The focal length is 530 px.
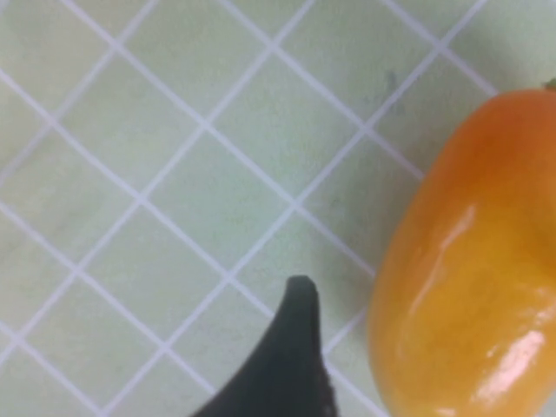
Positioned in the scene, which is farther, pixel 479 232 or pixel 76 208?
pixel 76 208

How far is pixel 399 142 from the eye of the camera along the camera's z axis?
211 mm

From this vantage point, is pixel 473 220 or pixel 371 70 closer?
pixel 473 220

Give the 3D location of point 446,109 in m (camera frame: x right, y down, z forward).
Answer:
(0.067, -0.044, 0.209)

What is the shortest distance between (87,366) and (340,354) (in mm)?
109

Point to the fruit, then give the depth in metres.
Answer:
(469, 277), 0.153 metres

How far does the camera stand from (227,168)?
8.66 inches

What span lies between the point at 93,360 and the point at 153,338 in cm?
2.9

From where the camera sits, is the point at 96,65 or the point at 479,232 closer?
the point at 479,232

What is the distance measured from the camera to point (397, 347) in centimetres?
16.2

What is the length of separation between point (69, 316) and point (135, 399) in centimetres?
4.6

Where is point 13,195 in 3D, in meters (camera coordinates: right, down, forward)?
(-0.113, -0.010, 0.229)

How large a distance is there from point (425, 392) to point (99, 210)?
0.490 ft

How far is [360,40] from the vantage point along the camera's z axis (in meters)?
0.212

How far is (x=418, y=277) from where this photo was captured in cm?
15.9

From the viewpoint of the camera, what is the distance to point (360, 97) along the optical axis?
0.213 m

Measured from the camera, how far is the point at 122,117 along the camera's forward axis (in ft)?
0.737

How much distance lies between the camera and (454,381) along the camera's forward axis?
0.509 ft
